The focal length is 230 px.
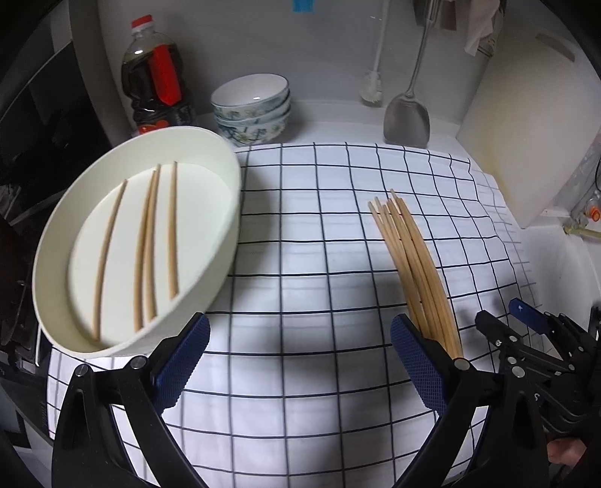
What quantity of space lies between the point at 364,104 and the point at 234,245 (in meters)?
0.37

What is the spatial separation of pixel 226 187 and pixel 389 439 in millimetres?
315

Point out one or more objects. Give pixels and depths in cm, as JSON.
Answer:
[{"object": "checked cloth", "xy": [300, 225], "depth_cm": 26.0}, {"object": "metal spatula", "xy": [407, 120], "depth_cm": 30.4}, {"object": "white oval tray", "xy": [225, 240], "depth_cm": 15.8}]

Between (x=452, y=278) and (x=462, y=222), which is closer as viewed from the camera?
(x=452, y=278)

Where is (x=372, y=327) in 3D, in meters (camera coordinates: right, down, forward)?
(0.068, 0.073, 0.203)

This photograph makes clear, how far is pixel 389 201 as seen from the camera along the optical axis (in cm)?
28.1

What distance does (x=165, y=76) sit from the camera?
197mm

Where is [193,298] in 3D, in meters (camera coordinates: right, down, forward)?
(-0.075, 0.033, 0.146)

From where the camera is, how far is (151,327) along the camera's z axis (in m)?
0.12

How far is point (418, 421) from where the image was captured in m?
0.15

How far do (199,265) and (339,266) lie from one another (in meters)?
0.14

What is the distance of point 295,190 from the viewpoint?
0.940ft

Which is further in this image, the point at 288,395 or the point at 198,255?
the point at 198,255

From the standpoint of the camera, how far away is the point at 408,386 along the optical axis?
17.2 cm

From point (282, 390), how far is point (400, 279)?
162 mm

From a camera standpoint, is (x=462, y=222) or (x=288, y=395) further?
(x=462, y=222)

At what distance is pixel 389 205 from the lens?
10.95 inches

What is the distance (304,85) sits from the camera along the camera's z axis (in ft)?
1.09
